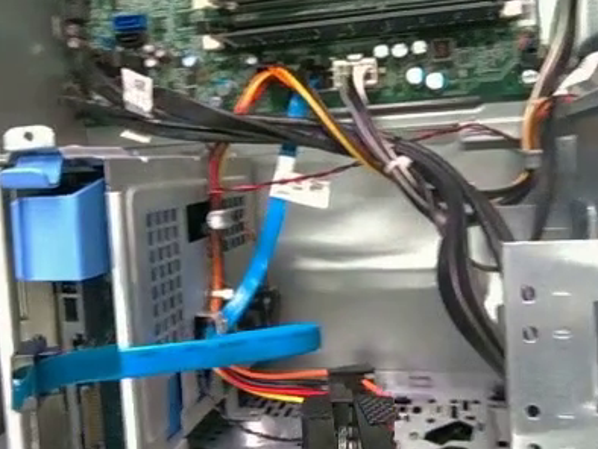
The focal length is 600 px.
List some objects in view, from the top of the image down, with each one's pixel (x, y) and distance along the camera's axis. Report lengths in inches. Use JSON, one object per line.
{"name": "black RAM slot", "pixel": [377, 23], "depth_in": 10.7}
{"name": "blue plastic latch", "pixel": [34, 170], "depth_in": 7.0}
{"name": "blue plastic latch", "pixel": [56, 237], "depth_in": 7.2}

